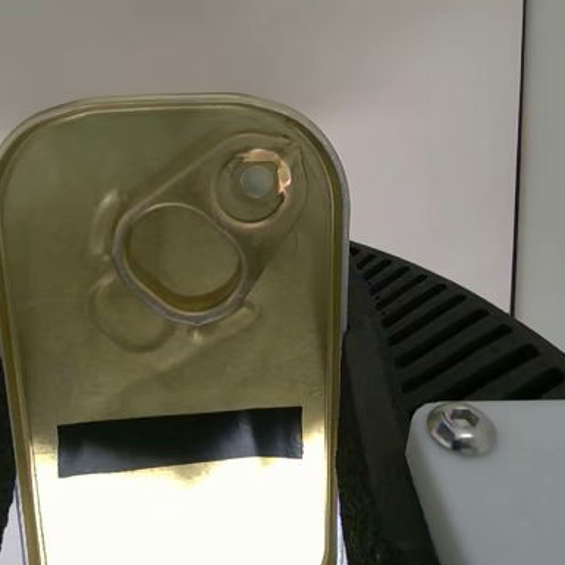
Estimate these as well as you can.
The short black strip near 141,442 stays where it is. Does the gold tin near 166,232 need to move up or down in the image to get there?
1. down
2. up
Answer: 1
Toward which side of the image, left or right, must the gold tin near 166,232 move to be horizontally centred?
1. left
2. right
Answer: 2
